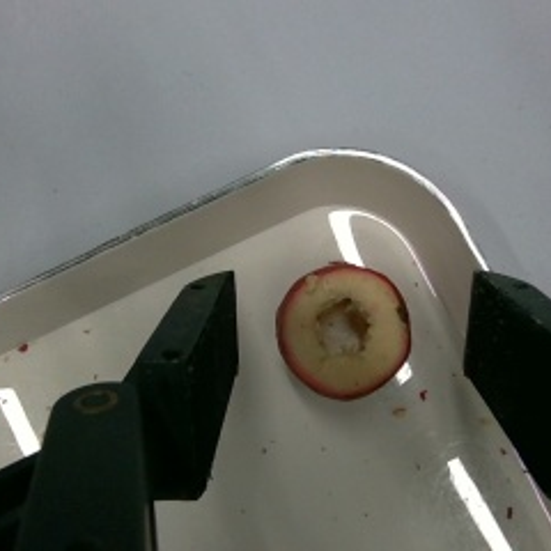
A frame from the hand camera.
Is the width of the fruit slice larger than 5 cm? (yes/no)

no

Please state whether the white tray near 345,476 is down or up from the fruit slice in the image frame.

down

